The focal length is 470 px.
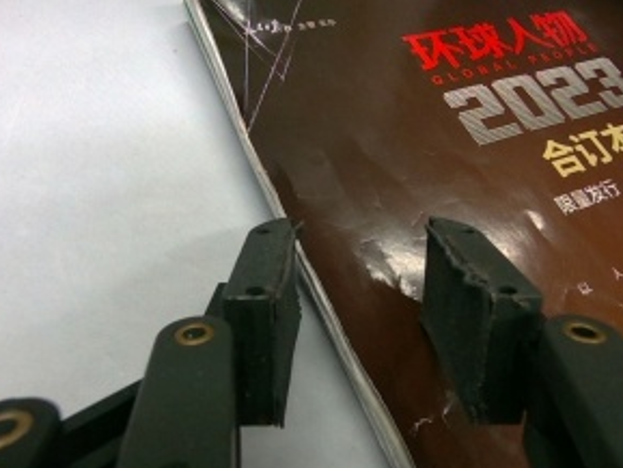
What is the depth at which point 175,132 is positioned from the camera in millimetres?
128

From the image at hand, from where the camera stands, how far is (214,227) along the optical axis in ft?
0.38

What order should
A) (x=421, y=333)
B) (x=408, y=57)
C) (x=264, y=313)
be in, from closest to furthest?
(x=264, y=313) < (x=421, y=333) < (x=408, y=57)

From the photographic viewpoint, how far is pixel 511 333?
68mm

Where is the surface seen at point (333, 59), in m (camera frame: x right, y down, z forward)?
(0.006, -0.052, 0.138)

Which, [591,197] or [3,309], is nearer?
[3,309]

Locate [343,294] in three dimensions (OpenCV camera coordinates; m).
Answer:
(0.007, 0.012, 0.095)

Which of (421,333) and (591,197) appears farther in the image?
(591,197)

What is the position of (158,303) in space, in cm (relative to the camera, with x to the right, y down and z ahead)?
(-3.4, 1.5, 10.4)

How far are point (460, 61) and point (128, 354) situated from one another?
0.13m

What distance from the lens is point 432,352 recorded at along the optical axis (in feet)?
0.30

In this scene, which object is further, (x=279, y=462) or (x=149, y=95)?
(x=149, y=95)

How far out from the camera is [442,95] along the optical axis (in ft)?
0.45

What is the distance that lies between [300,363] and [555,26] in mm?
155

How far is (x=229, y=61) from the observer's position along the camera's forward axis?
135 mm

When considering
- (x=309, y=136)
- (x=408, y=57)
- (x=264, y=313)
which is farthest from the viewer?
(x=408, y=57)

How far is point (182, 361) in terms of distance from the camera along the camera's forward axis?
0.196ft

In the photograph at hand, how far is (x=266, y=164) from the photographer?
0.12 m

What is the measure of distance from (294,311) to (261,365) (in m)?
0.01

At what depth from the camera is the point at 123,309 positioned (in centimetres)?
10.2

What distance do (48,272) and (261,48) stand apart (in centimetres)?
8.6

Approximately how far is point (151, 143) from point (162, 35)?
0.142ft

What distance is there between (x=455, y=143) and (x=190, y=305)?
0.08 m
